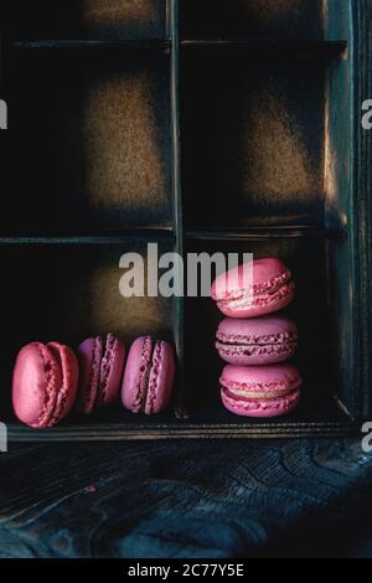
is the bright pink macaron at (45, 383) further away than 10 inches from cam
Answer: Yes
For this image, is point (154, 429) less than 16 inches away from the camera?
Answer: No
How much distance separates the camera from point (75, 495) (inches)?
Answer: Roughly 18.5 inches
